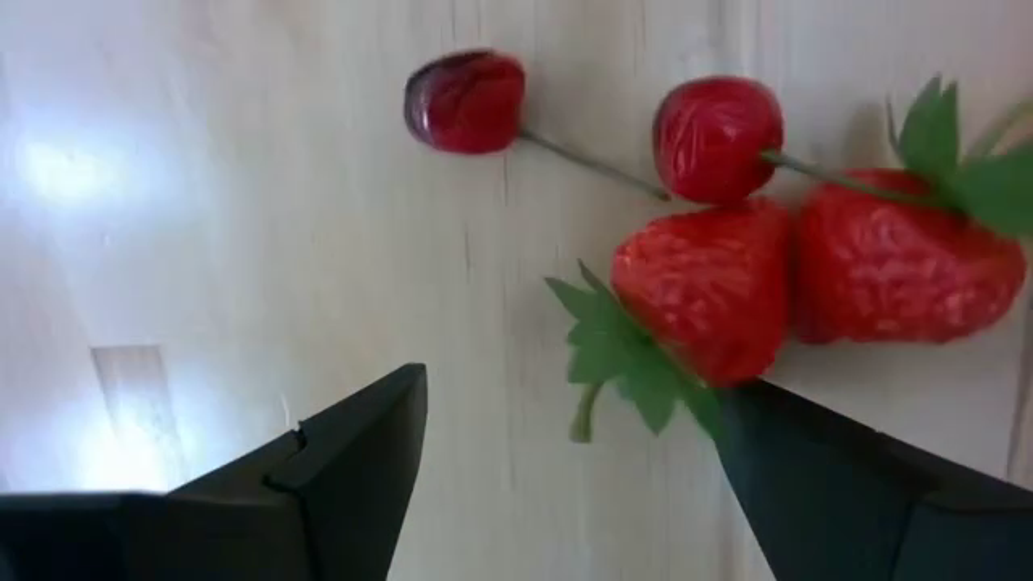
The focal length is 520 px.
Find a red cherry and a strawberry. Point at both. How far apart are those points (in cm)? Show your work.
Red cherry: pixel (719, 113), depth ≈ 8.5 cm
Strawberry: pixel (690, 333), depth ≈ 8.7 cm
Gap across the image ≈ 3.6 cm
Depth gap = 8.7 − 8.5 = 0.2 cm
Distance = √(gap across the image² + depth gap²) = √(3.6² + 0.2²) = 3.6 cm
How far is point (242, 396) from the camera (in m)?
0.139
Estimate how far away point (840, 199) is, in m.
0.086
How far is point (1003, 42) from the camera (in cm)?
9.3
